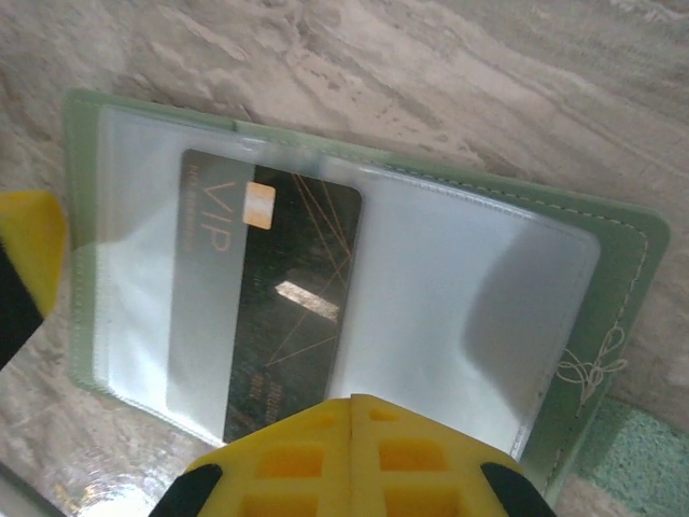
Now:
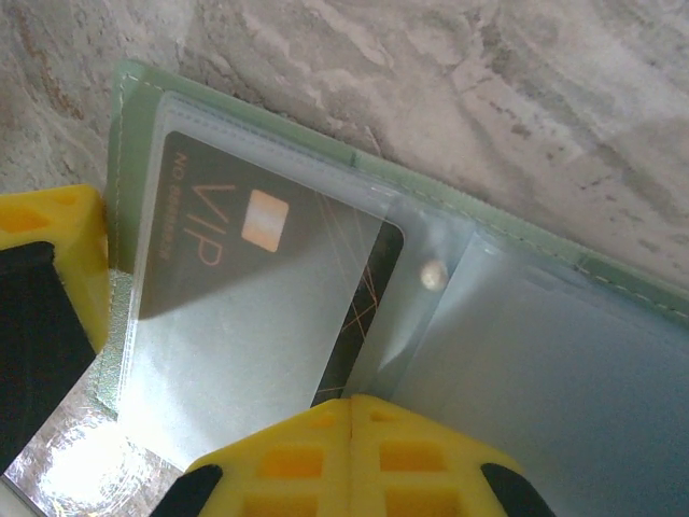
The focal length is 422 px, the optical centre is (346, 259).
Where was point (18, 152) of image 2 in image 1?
[7, 177]
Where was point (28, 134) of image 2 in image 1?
[14, 161]
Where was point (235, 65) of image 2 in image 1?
[151, 79]
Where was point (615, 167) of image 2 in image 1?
[393, 98]
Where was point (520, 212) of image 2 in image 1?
[344, 142]
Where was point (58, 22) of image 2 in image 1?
[29, 72]
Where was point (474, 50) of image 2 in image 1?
[295, 38]
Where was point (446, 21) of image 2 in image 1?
[275, 23]
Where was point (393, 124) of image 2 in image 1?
[256, 99]
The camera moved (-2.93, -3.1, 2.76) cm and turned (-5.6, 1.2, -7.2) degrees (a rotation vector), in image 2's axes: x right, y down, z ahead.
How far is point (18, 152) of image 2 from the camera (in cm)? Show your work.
Match in image 1: (7, 177)
Lens distortion: small
Without the rotation = (7, 177) rotated by (5.6, -1.2, 7.2) degrees = (-2, 87)
Disparity in y = 87 - 152 = -65 px
Pixels from centre = 87 - 259 = -172 px
Depth = (focal length · move down - pixels from centre · move ahead) / disparity = (422 · (-3.1) - (-172) · 2.76) / (-65) = (-1308.2 - (-474.72)) / (-65) = -833.48 / (-65) = 12.8 cm
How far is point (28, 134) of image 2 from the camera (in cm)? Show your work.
Match in image 1: (14, 161)
Lens distortion: small
Without the rotation = (14, 161) rotated by (5.6, -1.2, 7.2) degrees = (6, 70)
Disparity in y = 70 - 134 = -64 px
Pixels from centre = 70 - 259 = -189 px
Depth = (focal length · move down - pixels from centre · move ahead) / disparity = (422 · (-3.1) - (-189) · 2.76) / (-64) = (-1308.2 - (-521.64)) / (-64) = -786.56 / (-64) = 12.3 cm
